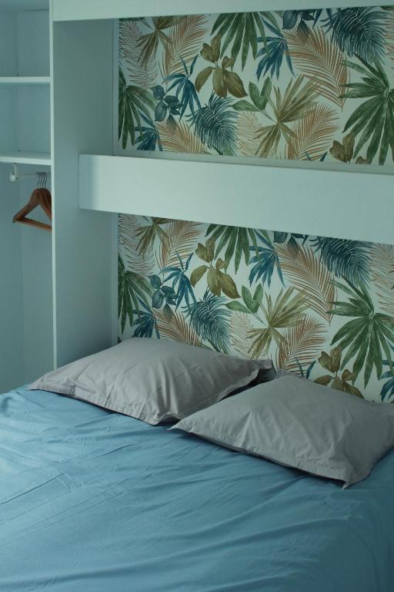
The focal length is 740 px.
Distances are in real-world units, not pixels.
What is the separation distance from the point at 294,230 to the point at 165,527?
114 centimetres

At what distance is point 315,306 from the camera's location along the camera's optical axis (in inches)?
112

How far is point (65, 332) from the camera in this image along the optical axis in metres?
3.18

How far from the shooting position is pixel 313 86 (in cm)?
270

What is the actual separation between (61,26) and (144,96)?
0.44 meters

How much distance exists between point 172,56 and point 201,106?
250mm

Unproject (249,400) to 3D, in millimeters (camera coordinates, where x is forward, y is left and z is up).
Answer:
(2506, -180, -355)

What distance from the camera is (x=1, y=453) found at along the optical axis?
7.91 ft

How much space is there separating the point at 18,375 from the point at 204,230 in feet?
4.34

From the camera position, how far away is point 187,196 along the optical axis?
2.85 metres

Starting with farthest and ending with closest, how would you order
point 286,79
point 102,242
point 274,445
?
point 102,242
point 286,79
point 274,445

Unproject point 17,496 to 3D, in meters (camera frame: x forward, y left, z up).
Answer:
(2.15, 0.52, -0.58)

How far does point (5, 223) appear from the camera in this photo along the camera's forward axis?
351 centimetres

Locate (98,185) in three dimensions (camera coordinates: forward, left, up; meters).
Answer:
(3.09, 0.41, 0.46)

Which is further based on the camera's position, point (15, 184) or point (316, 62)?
point (15, 184)

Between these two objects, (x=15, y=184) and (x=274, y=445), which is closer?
(x=274, y=445)

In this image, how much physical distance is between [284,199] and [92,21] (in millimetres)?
1185

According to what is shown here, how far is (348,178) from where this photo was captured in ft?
8.05

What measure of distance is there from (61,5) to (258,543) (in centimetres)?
212

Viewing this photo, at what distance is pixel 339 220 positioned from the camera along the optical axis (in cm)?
250

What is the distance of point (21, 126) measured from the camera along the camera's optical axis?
349 cm

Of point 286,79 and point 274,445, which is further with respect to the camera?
point 286,79

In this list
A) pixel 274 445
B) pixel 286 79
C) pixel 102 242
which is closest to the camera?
pixel 274 445
